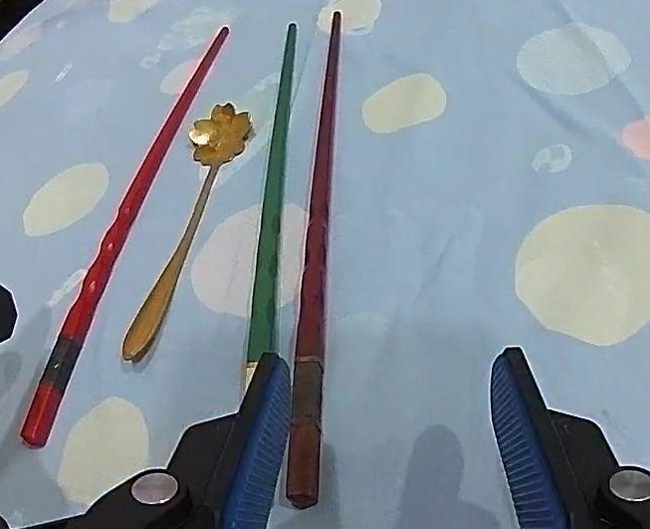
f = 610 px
How far away does point <380, 443> sit from the point where this was shot? Reply in plain English.
Answer: The camera is 14.8 cm from point <380, 443>.
Is point <628, 84> less than 9 cm away from where the picture was taken?
Answer: No
Which is nearer to us in this shot, point <11, 435> or point <339, 433>? Reply in plain English.
Answer: That's point <339, 433>.
Which is more close to camera, point <625, 461> or point <351, 4>? Reply in plain English.
Answer: Should be point <625, 461>.
